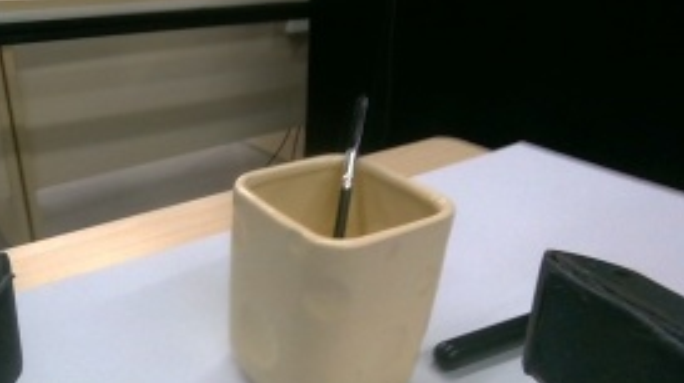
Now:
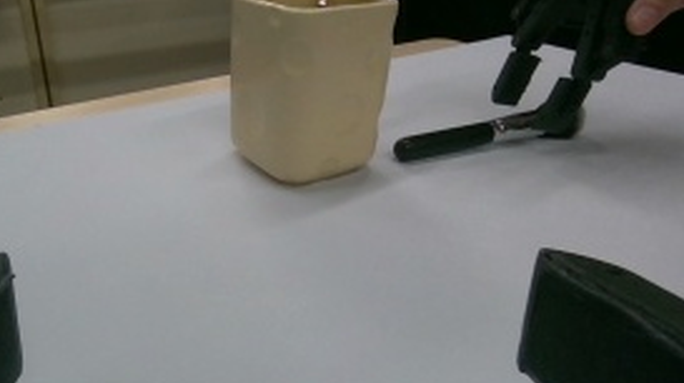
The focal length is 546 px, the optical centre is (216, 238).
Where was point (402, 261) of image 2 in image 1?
out of view
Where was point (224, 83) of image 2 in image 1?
[212, 209]
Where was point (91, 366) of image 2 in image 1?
out of view
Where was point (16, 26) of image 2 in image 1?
out of view
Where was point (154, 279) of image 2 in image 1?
out of view
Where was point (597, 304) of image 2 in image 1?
on the gripper
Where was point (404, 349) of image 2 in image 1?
out of view
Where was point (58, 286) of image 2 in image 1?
out of view
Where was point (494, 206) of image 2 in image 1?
out of view
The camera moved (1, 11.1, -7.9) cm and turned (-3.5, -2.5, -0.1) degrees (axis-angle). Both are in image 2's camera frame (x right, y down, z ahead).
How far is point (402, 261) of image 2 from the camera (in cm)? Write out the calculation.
In image 1: out of view, so can't triangulate
Depth: about 28.3 cm
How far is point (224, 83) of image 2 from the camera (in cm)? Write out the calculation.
In image 1: (212, 209)
Lens distortion: small
Corrected for the turn = (212, 209) rotated by (3.5, 2.5, 0.1) degrees = (236, 175)
Disparity in y = 175 - 83 = 92 px
Pixels from centre = 175 - 238 = -63 px
Depth = (focal length * move down - pixels from centre * move ahead) / disparity = (546 * 11.1 - (-63) * (-7.9)) / 92 = (6060.6 - 497.7) / 92 = 5562.9 / 92 = 60.5 cm
